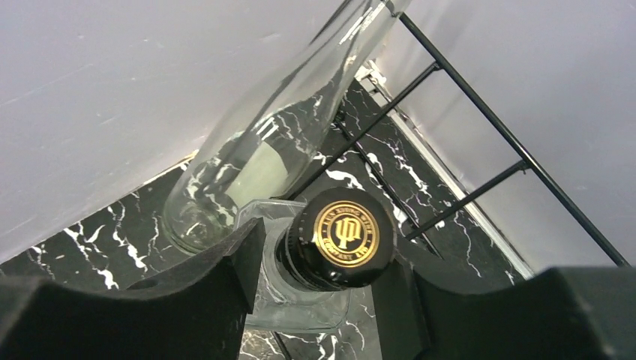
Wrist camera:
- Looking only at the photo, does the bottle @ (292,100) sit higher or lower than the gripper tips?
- higher
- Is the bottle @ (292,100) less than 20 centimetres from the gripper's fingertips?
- yes
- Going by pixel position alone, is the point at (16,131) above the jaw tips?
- yes
